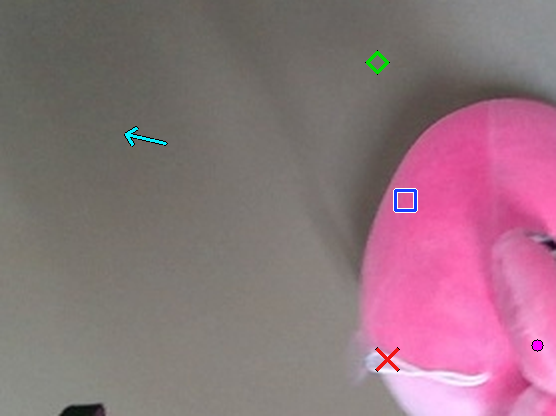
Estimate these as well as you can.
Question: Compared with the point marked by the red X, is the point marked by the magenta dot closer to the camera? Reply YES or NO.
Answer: YES

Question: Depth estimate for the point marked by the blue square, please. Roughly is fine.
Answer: Approx. 374 mm

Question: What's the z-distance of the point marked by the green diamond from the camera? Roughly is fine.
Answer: Approx. 456 mm

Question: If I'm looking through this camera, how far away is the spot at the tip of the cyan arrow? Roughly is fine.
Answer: Approx. 506 mm

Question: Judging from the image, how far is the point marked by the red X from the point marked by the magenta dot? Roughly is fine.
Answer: Approx. 93 mm

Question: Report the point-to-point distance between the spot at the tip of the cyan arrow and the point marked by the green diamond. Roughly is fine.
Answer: Approx. 167 mm

